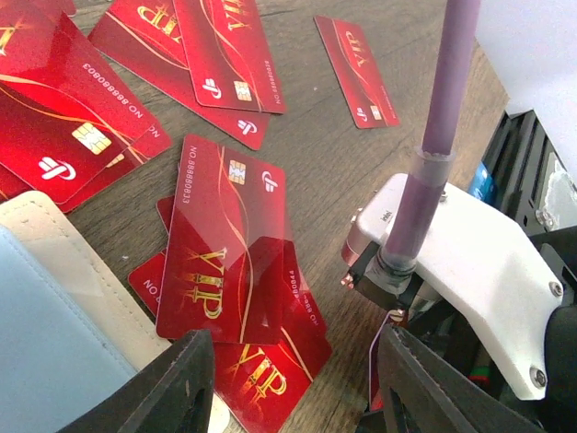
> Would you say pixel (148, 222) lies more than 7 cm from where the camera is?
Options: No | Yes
Yes
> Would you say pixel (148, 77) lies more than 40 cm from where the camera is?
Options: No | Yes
No
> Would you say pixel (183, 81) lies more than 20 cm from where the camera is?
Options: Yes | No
No
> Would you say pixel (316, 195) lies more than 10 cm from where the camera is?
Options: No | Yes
Yes
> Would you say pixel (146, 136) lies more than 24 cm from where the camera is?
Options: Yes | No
No
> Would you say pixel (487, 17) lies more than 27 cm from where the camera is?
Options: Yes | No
Yes
